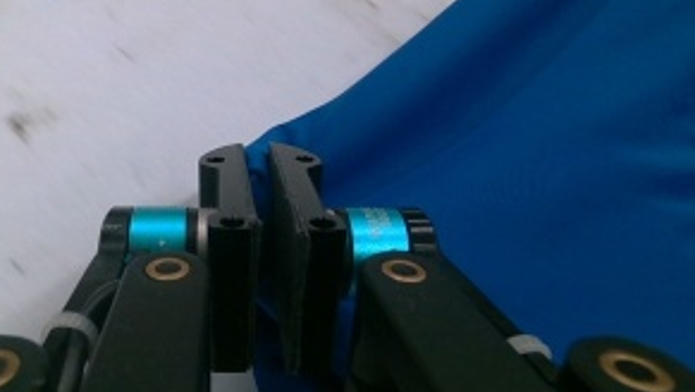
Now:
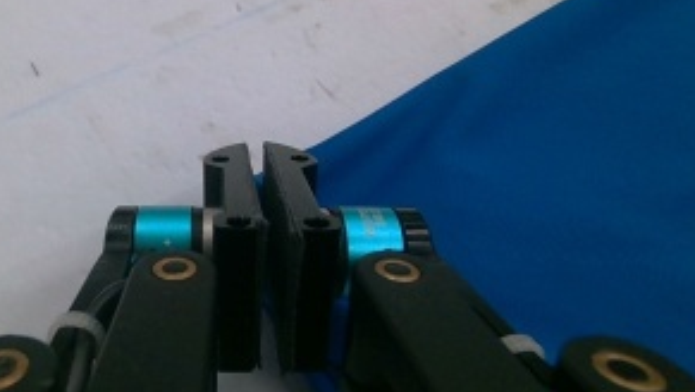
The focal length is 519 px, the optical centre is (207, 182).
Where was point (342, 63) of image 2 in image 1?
[141, 29]
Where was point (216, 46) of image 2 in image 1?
[24, 26]
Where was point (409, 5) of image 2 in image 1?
out of view
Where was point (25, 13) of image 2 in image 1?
out of view
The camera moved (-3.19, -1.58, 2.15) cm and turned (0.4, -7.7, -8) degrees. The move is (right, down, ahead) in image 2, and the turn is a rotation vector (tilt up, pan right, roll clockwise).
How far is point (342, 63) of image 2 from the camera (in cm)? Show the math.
Match in image 1: (141, 29)
Lens distortion: small
Corrected for the turn = (141, 29) rotated by (-0.4, 7.7, 8) degrees = (232, 31)
Shift in x = 232 - 342 = -110 px
Pixels from centre = 232 - 207 = 25 px
Depth = (focal length · move right - pixels from centre · move ahead) / shift = (519 · (-3.19) - 25 · 2.15) / (-110) = (-1655.61 - 53.75) / (-110) = -1709.36 / (-110) = 15.5 cm
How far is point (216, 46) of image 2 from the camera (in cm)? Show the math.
Match in image 1: (24, 26)
Lens distortion: small
Corrected for the turn = (24, 26) rotated by (-0.4, 7.7, 8) degrees = (121, 17)
Shift in x = 121 - 216 = -95 px
Pixels from centre = 121 - 207 = -86 px
Depth = (focal length · move right - pixels from centre · move ahead) / shift = (519 · (-3.19) - (-86) · 2.15) / (-95) = (-1655.61 - (-184.9)) / (-95) = -1470.71 / (-95) = 15.5 cm
